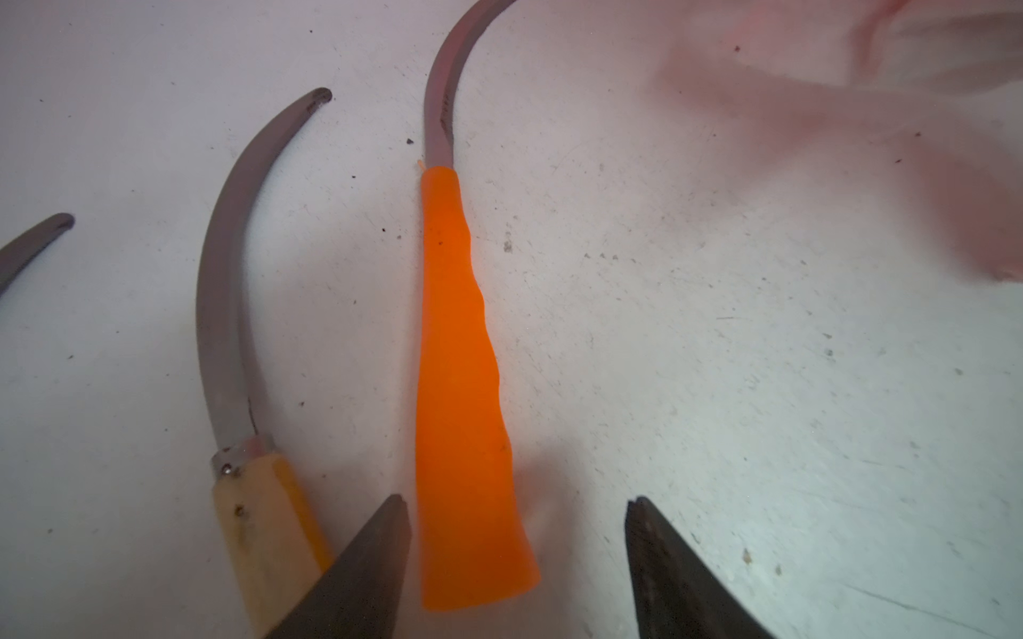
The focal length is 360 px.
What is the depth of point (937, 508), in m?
0.115
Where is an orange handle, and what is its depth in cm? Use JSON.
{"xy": [477, 553], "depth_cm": 9.6}
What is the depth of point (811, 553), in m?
0.112
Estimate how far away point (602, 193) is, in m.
0.157
